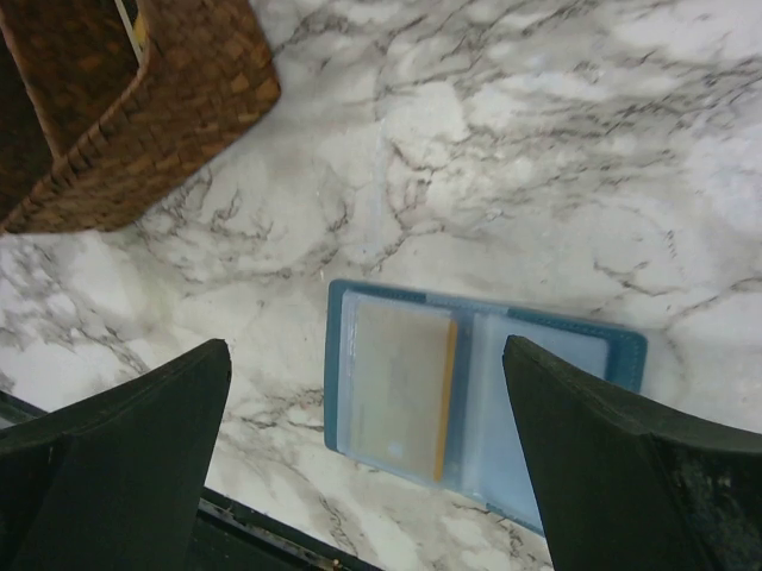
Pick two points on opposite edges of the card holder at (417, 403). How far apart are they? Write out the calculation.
Physical size ≈ 9.6 cm
Edges: (455, 490), (491, 303)
Apparent size = √((491 − 455)² + (490 − 303)²) = 190 px
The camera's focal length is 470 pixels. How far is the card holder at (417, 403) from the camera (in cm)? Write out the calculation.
Depth = focal length × physical size ÷ apparent size = 470 × 9.6 ÷ 190 = 23.7 cm
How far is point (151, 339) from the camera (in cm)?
34.8
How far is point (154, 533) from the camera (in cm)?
9.8
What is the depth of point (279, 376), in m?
0.293
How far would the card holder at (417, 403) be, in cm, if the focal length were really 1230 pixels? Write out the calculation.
Depth = focal length × physical size ÷ apparent size = 1230 × 9.6 ÷ 190 = 62.1 cm
